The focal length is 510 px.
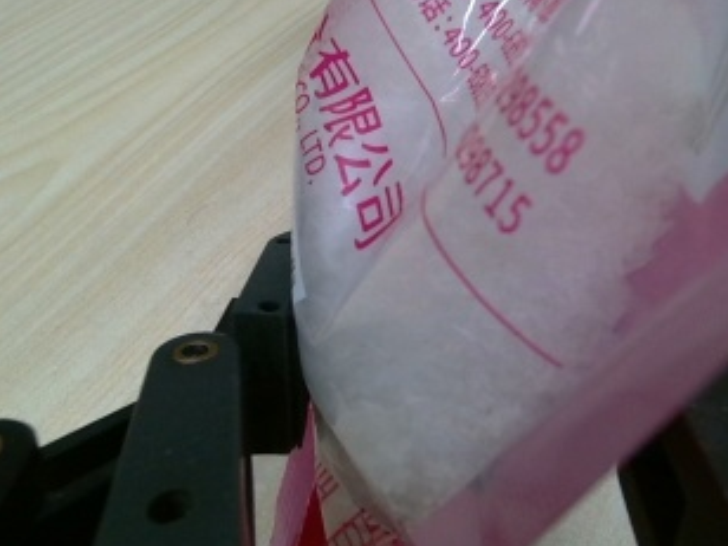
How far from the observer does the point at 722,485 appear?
0.159ft

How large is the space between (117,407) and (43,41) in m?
0.184

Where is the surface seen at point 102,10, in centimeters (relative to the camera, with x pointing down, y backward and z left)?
(-12.4, -24.3, 12.3)

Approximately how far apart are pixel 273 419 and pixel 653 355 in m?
0.054

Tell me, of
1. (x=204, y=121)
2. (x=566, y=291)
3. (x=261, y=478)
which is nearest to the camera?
(x=566, y=291)

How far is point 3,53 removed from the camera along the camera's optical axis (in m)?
0.223

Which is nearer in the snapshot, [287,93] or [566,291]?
[566,291]

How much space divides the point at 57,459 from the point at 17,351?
0.327ft

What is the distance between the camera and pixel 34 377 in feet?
0.449

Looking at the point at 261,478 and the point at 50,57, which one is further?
the point at 50,57

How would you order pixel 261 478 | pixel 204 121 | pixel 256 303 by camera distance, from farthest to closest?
pixel 204 121
pixel 261 478
pixel 256 303

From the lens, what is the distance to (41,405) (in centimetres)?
13.2

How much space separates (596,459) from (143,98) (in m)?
0.206

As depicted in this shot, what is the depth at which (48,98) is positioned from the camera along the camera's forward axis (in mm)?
205

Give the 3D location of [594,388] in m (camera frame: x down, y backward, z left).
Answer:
(0.014, -0.060, -0.028)

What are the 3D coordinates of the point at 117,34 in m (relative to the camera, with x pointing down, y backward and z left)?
(-0.107, -0.232, 0.111)

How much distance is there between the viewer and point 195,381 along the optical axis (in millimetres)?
66

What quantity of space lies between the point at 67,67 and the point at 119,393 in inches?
6.13

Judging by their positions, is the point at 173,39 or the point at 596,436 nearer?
the point at 596,436

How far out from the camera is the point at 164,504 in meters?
0.050

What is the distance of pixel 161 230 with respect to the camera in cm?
16.6

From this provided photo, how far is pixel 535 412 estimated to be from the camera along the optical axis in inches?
2.45

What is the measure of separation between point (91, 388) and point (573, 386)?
0.122 m
